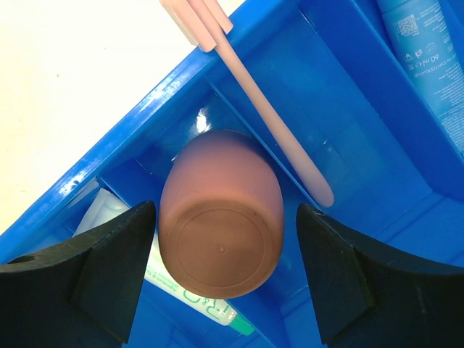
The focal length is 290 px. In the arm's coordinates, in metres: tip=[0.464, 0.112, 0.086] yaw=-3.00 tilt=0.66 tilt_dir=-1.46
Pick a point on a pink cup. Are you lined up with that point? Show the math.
Pink cup: at (221, 231)
Spot straight below the gripper: (224, 208)
Gap right in the image ≈ -0.002 m
Gap up in the image ≈ 0.001 m
Image right, in the arm's axes = (cos(yaw), sin(yaw)) = (cos(-3.00), sin(-3.00)) = (-0.990, -0.141)
Image up, in the arm's axes = (-sin(yaw), cos(yaw)) = (0.141, -0.990)
Move = gap right × image right + gap up × image up = -0.002 × (-0.990, -0.141) + 0.001 × (0.141, -0.990) = (0.002, -0.001) m
Target = tip + move = (0.464, 0.112) + (0.002, -0.001) = (0.466, 0.111) m
Length of the move = √(0.002² + (-0.001)²) = 0.002 m
Lined up (within 0.02 m)? 0.002 < 0.02, so yes
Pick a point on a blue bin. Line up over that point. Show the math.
Blue bin: at (131, 144)
Spot straight below the gripper: (224, 208)
Gap right in the image ≈ -0.049 m
Gap up in the image ≈ 0.033 m
Image right, in the arm's axes = (cos(yaw), sin(yaw)) = (cos(-3.00), sin(-3.00)) = (-0.990, -0.141)
Image up, in the arm's axes = (-sin(yaw), cos(yaw)) = (0.141, -0.990)
Move = gap right × image right + gap up × image up = -0.049 × (-0.990, -0.141) + 0.033 × (0.141, -0.990) = (0.053, -0.026) m
Target = tip + move = (0.464, 0.112) + (0.053, -0.026) = (0.517, 0.086) m
Length of the move = √(0.053² + (-0.026)²) = 0.059 m
Lined up to begin with (within 0.02 m)? 0.059 ≥ 0.02, so no
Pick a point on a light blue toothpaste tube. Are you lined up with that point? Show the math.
Light blue toothpaste tube: at (424, 51)
Spot straight below the gripper: (224, 208)
Gap right in the image ≈ 0.127 m
Gap up in the image ≈ 0.089 m
Image right, in the arm's axes = (cos(yaw), sin(yaw)) = (cos(-3.00), sin(-3.00)) = (-0.990, -0.141)
Image up, in the arm's axes = (-sin(yaw), cos(yaw)) = (0.141, -0.990)
Move = gap right × image right + gap up × image up = 0.127 × (-0.990, -0.141) + 0.089 × (0.141, -0.990) = (-0.113, -0.106) m
Target = tip + move = (0.464, 0.112) + (-0.113, -0.106) = (0.351, 0.006) m
Length of the move = √((-0.113)² + (-0.106)²) = 0.155 m
Lined up (within 0.02 m)? 0.155 ≥ 0.02, so no
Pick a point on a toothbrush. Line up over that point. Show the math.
Toothbrush: at (275, 123)
Spot straight below the gripper: (224, 208)
Gap right in the image ≈ 0.027 m
Gap up in the image ≈ 0.044 m
Image right, in the arm's axes = (cos(yaw), sin(yaw)) = (cos(-3.00), sin(-3.00)) = (-0.990, -0.141)
Image up, in the arm's axes = (-sin(yaw), cos(yaw)) = (0.141, -0.990)
Move = gap right × image right + gap up × image up = 0.027 × (-0.990, -0.141) + 0.044 × (0.141, -0.990) = (-0.021, -0.047) m
Target = tip + move = (0.464, 0.112) + (-0.021, -0.047) = (0.443, 0.065) m
Length of the move = √((-0.021)² + (-0.047)²) = 0.051 m
Lined up to begin with (within 0.02 m)? 0.051 ≥ 0.02, so no
